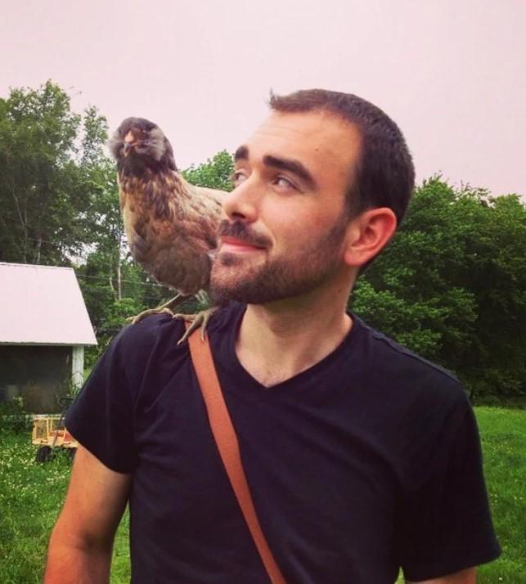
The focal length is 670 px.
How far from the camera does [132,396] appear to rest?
3.05 ft

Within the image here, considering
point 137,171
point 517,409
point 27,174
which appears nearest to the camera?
point 137,171

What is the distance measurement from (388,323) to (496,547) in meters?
2.50

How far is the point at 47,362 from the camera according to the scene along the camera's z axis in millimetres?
6895

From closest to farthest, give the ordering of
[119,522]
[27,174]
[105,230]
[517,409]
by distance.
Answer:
[119,522] → [105,230] → [27,174] → [517,409]

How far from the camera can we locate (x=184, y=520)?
862 mm

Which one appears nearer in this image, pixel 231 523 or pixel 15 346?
pixel 231 523

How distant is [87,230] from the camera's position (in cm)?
264

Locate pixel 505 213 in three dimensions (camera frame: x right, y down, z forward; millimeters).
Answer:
(2071, -675, 5766)

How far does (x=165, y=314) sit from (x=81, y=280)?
2657 mm

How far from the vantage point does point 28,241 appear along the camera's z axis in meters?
4.31

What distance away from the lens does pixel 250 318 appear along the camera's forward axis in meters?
0.96

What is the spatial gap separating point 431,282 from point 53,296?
2.22 meters

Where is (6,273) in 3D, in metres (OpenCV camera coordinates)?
(-1.51, -0.11, 3.97)

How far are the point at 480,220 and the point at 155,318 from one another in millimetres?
4255

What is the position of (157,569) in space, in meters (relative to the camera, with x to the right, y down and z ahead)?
(-0.14, 0.36, 0.88)

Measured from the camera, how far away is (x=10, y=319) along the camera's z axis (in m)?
4.61

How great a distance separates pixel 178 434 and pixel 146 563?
19 cm

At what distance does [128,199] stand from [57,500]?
3703 mm

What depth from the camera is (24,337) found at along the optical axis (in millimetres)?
4660

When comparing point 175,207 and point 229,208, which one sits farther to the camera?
point 175,207

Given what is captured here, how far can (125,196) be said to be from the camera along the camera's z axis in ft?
4.26

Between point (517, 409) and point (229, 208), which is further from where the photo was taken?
point (517, 409)
